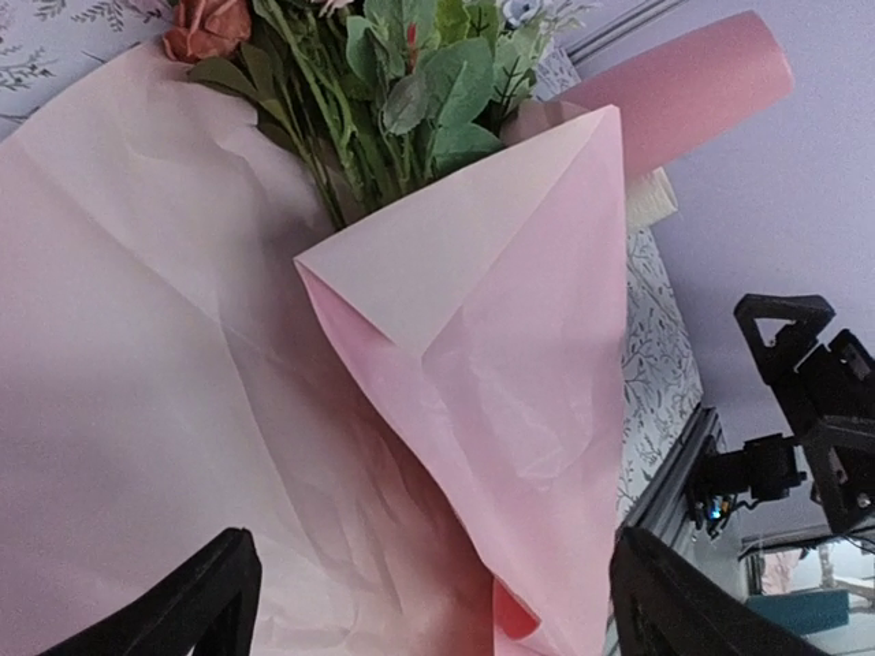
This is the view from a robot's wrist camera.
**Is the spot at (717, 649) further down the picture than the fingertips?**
yes

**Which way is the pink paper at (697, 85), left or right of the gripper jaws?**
right

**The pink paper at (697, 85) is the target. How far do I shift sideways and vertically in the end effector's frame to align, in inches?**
right: 9.3 in / up: 5.3 in

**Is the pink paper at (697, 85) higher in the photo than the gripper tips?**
yes

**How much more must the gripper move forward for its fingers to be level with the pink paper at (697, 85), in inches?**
about 13.0 in

